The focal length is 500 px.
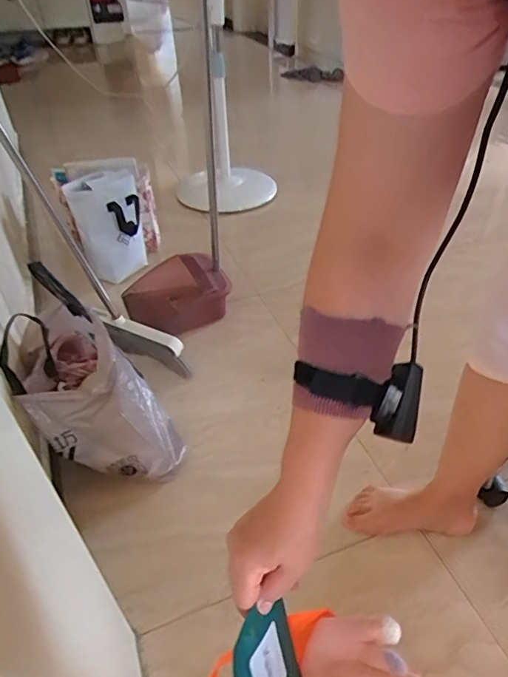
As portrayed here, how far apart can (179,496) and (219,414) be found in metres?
0.197

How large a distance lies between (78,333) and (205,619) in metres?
0.596

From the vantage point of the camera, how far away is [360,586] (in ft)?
2.555

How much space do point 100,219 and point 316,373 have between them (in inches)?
42.37

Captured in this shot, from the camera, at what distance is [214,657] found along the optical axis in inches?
28.62

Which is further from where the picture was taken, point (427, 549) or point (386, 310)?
point (427, 549)

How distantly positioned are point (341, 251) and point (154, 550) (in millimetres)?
692

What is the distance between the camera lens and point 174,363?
1.123 m

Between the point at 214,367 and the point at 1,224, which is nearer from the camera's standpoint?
the point at 214,367

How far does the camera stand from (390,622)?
1.490 feet

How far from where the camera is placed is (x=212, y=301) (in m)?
1.246

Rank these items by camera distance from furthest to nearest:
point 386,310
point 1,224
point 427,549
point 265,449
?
point 1,224, point 265,449, point 427,549, point 386,310

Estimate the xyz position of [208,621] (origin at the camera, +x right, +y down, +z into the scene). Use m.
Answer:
(-0.071, 0.443, 0.766)

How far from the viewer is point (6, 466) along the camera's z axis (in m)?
0.894

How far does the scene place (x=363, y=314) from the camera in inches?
15.33

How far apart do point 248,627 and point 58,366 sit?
2.198ft

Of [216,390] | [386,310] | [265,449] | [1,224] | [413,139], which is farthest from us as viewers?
[1,224]

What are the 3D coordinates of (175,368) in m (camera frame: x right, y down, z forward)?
(-0.173, 0.068, 1.123)

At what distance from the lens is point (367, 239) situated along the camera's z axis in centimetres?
36.5

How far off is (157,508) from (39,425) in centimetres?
25.6

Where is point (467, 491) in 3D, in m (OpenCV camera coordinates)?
(0.352, 0.251, 0.789)

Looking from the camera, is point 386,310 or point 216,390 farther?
point 216,390

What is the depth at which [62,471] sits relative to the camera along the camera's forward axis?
0.916 m
